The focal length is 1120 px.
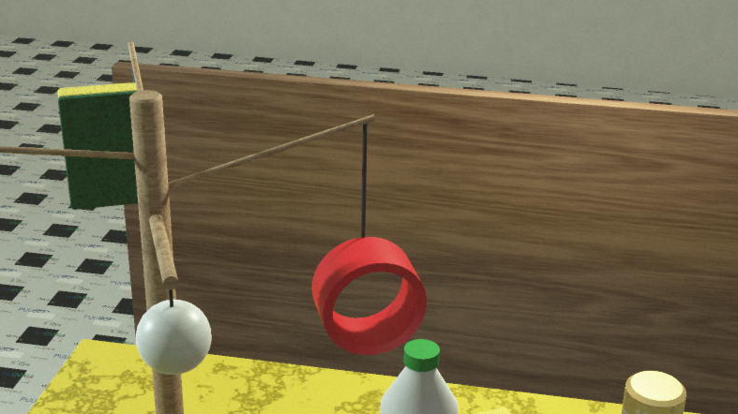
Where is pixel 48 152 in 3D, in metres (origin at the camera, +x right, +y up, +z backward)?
(-0.253, 0.043, -0.879)

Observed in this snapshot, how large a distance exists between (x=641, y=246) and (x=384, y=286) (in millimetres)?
317

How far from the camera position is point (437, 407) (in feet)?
3.098

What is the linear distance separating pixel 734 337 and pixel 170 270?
787mm

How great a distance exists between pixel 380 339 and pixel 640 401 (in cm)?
23.5

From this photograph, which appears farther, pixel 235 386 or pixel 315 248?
pixel 315 248

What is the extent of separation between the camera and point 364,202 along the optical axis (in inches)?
38.42

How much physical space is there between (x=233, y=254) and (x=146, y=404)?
28.2 cm

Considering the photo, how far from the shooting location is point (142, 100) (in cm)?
87.3

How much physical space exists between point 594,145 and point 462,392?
12.42 inches

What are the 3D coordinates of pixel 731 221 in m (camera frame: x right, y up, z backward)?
(0.413, -0.017, -1.275)

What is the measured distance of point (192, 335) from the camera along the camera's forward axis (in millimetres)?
826

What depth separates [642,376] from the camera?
39.85 inches

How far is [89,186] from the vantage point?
104.1cm

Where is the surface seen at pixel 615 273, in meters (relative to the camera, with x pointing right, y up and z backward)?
(0.293, -0.079, -1.330)

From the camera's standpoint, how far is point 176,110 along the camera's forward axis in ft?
4.395

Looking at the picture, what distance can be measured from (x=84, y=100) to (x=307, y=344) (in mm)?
557

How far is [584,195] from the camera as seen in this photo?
1.293m

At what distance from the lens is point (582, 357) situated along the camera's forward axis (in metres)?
1.389
